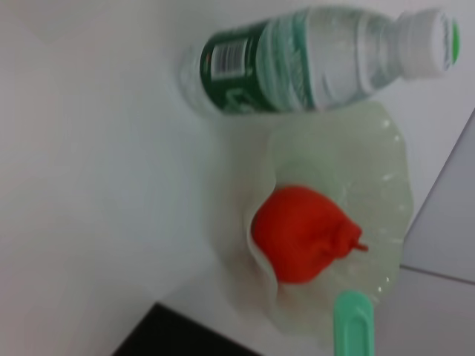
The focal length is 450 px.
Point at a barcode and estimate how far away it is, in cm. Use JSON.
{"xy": [228, 57], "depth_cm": 27.4}
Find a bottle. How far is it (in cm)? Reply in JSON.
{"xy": [319, 58], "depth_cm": 23.6}
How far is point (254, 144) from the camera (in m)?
0.373
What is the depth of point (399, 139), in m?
0.414
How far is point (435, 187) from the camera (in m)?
0.606
